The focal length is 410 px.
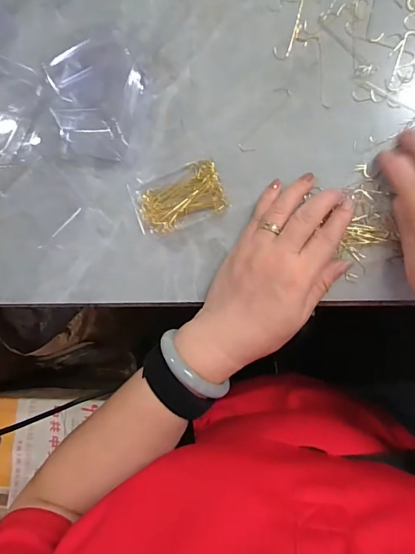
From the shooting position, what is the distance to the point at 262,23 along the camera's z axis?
35.7cm

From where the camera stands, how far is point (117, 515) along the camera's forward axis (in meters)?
0.24

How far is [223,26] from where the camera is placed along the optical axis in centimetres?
36.2

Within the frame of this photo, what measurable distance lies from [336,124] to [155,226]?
0.572 ft

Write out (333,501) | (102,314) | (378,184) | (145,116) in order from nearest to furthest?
(333,501) → (378,184) → (145,116) → (102,314)

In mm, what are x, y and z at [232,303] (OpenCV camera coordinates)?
(19, 20, 313)

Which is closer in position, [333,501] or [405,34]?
[333,501]

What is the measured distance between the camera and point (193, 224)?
0.35m

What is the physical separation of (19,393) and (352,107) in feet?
2.14

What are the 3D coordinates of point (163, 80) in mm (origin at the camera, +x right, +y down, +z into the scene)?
(-39, -174, 368)

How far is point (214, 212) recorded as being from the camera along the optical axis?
351 millimetres

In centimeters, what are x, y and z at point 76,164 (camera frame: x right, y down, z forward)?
(-12.0, -10.3, 37.8)

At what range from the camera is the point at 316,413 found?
1.342 feet

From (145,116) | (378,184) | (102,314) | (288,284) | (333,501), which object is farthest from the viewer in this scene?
(102,314)

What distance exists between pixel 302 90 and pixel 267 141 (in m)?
0.05

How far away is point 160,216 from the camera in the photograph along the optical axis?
354 millimetres

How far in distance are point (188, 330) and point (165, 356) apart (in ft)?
0.09

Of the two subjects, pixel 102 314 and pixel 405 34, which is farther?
pixel 102 314

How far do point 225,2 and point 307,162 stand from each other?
0.16m

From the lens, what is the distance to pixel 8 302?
0.38 metres

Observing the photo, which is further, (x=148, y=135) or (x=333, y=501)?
(x=148, y=135)

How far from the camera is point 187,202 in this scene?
35.3 cm

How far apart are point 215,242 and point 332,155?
120 mm
